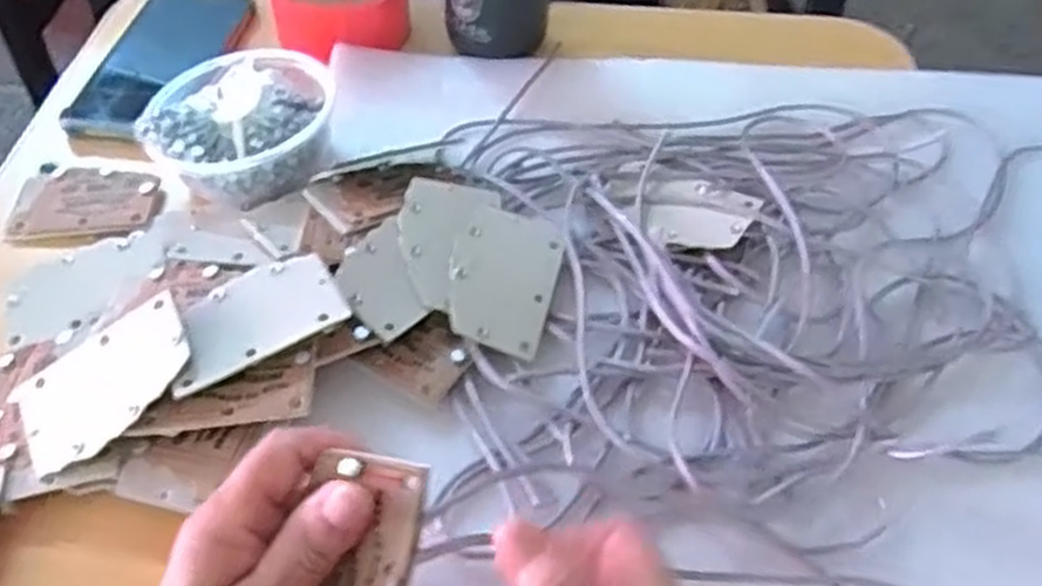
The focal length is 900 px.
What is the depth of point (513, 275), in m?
0.470
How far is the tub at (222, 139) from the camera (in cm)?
53.3
